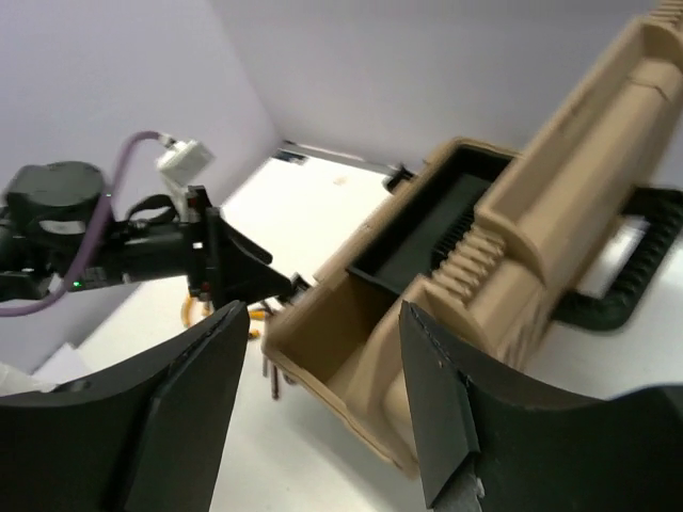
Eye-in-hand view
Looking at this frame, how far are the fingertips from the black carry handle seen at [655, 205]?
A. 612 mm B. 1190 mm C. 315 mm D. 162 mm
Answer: C
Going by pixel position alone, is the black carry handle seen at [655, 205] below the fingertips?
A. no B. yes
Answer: A
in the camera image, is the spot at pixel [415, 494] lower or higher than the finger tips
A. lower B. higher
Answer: A
